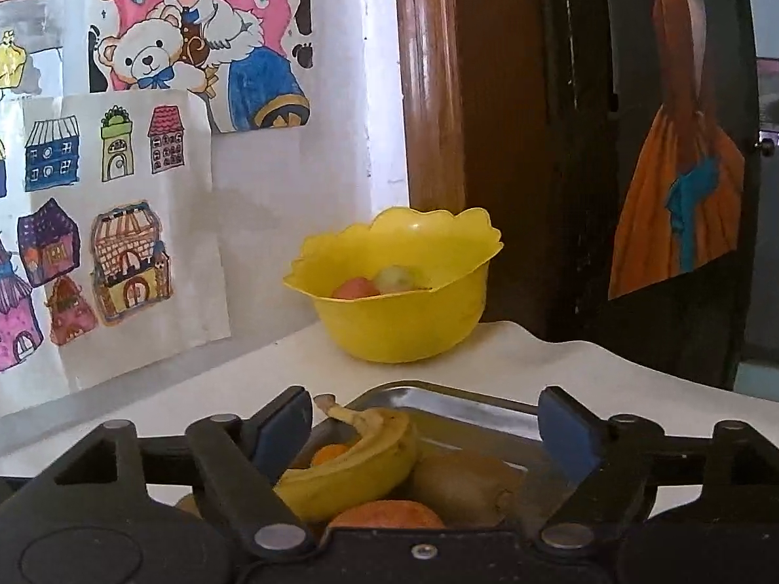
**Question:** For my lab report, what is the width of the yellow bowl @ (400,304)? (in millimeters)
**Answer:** 174 millimetres

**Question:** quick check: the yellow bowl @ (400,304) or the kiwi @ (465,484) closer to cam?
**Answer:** The kiwi

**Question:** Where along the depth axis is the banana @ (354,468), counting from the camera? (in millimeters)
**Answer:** 241 millimetres

